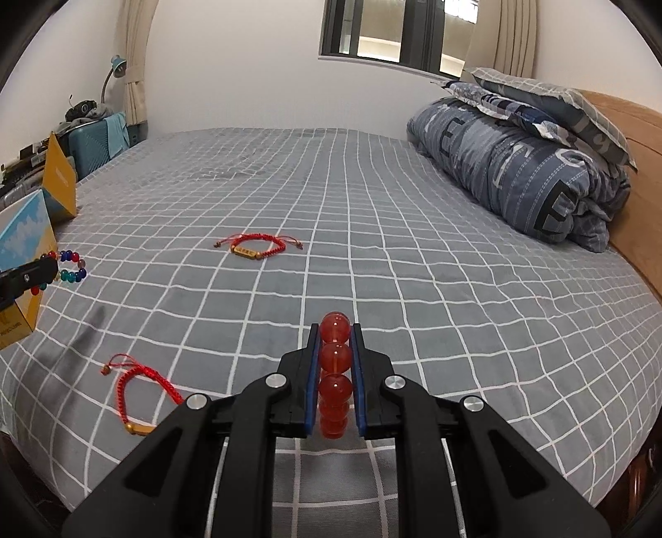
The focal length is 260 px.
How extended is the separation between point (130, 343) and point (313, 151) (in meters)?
0.865

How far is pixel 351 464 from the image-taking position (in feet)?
0.401

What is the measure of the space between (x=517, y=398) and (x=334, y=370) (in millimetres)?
181

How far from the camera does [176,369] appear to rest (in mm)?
158

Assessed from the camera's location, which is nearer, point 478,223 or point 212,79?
point 478,223

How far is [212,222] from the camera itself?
36.7 cm

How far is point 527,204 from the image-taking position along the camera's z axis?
16.86 inches

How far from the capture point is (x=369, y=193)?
569 millimetres

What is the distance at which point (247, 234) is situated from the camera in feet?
1.070

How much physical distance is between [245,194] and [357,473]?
50.2cm

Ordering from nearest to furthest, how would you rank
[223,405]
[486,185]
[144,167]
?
[223,405] < [486,185] < [144,167]

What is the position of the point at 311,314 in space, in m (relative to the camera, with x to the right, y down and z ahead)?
(-0.018, 0.040, 0.226)

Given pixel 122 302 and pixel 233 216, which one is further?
pixel 233 216

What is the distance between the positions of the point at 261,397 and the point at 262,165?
0.752 meters

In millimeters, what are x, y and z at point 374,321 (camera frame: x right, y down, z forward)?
(39, 48, 228)

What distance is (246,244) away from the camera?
315 mm

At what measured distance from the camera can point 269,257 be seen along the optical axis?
0.293 meters

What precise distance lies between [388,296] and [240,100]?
1.218 meters

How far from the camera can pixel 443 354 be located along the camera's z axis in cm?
19.9

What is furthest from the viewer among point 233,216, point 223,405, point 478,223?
point 478,223

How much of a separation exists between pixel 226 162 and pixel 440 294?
75.4 cm

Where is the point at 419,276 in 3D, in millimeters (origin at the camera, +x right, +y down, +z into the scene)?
(104, 8, 288)

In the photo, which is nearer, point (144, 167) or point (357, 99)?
point (144, 167)
